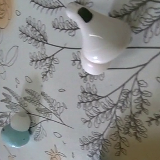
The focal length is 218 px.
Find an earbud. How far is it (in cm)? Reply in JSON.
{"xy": [106, 34], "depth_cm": 6.9}
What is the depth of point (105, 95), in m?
0.092
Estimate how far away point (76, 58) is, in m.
0.097
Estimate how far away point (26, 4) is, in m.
0.112
